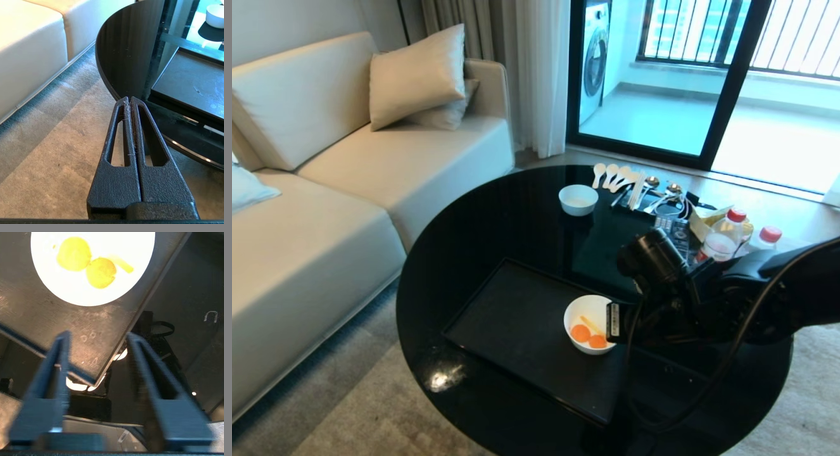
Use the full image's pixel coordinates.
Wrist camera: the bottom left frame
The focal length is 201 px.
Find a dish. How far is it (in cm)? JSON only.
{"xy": [82, 291], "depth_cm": 22.8}
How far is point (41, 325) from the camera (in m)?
0.27
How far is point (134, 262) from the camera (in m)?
0.21
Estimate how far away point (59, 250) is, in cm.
23.1
